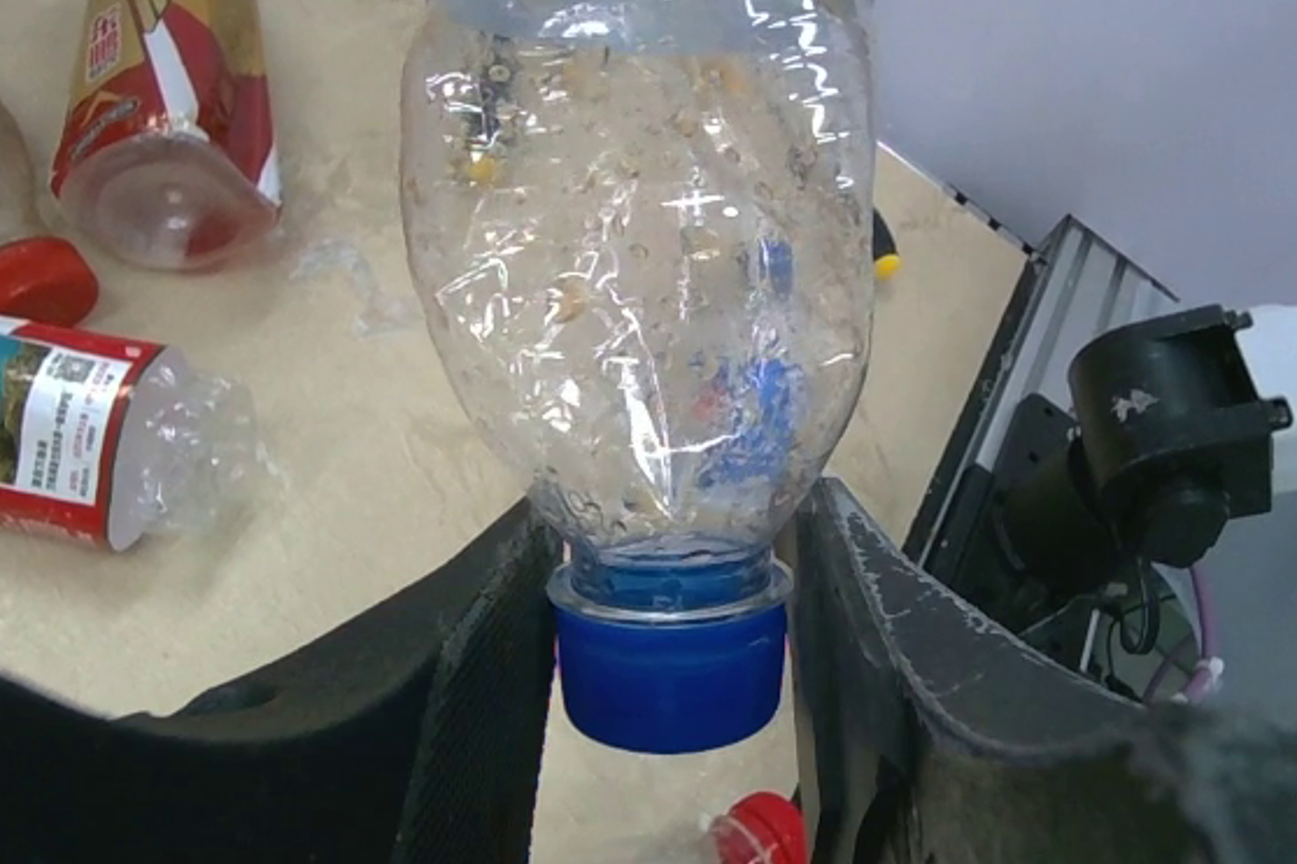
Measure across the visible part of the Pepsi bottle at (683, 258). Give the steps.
Real size ≈ 5.2 cm
Edge pixels: (409, 257), (873, 260)
Apparent size = √((873 - 409)² + (260 - 257)²) = 464 px
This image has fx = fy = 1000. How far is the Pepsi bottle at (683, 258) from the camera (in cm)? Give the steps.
Depth = focal length · real size / apparent size = 1000 · 5.2 / 464 = 11.2 cm
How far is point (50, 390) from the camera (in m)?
0.284
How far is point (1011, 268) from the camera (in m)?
0.660
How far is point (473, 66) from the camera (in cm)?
10.2
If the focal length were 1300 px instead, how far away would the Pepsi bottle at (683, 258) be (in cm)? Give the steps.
Depth = focal length · real size / apparent size = 1300 · 5.2 / 464 = 14.6 cm
